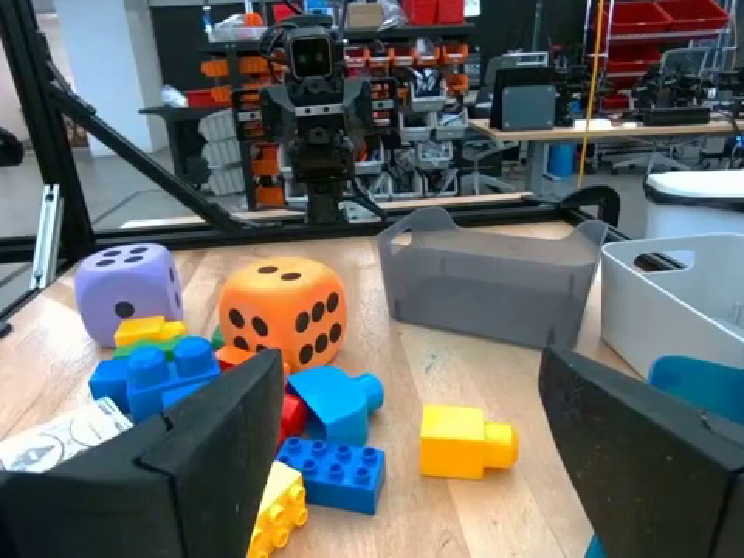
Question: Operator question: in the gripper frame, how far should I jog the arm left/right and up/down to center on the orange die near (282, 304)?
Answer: 7.0 cm to the left, then 9.3 cm down.

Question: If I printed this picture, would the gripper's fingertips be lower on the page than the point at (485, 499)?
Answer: No.

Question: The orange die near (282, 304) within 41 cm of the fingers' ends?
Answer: Yes.

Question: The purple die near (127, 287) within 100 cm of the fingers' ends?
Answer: Yes.

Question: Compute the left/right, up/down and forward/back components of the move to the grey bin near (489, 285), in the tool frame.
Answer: 9.6 cm to the right, then 9.6 cm down, then 30.2 cm forward.

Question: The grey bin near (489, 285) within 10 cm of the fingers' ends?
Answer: No.

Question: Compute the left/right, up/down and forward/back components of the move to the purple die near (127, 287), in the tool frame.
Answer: 22.1 cm to the left, then 10.6 cm down, then 32.3 cm forward.

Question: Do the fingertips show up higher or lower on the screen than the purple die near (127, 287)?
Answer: Lower.

